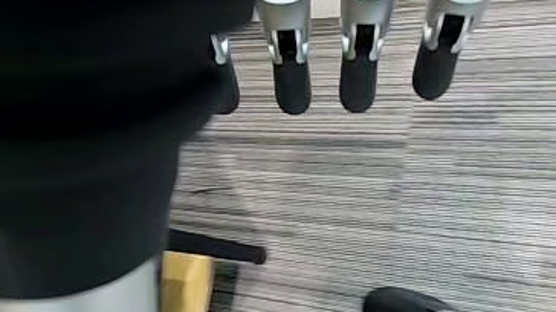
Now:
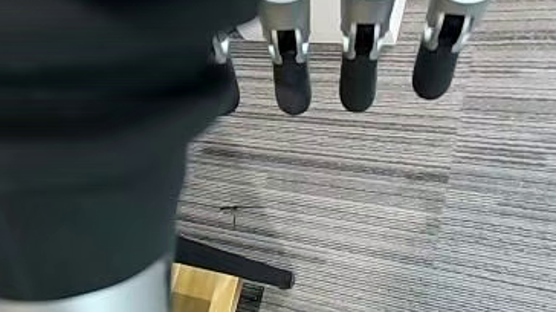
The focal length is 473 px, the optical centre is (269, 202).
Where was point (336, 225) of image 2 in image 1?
[304, 199]
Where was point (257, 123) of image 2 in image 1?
hidden
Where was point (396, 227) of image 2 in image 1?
[360, 195]
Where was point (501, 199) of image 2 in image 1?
[457, 160]
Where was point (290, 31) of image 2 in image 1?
on the gripper
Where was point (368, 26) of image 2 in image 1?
on the gripper
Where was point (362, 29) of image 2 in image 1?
on the gripper
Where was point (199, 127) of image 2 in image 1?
on the gripper
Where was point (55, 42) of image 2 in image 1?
on the gripper
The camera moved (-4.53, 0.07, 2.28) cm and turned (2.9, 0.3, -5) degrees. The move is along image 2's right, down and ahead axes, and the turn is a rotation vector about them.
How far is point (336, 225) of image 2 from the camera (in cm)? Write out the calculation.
In image 1: (304, 199)
Lens distortion: small
Without the rotation = (304, 199) rotated by (-2.9, -0.3, 5) degrees = (301, 226)
Shift in x = 301 - 336 = -35 px
Pixels from centre = 301 - 269 = 32 px
Depth = (focal length * move right - pixels from centre * move ahead) / shift = (473 * (-4.53) - 32 * 2.28) / (-35) = (-2142.69 - 72.96) / (-35) = -2215.65 / (-35) = 63.3 cm
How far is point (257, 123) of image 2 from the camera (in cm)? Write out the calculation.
In image 1: hidden, so can't triangulate
Depth ~ 70.8 cm
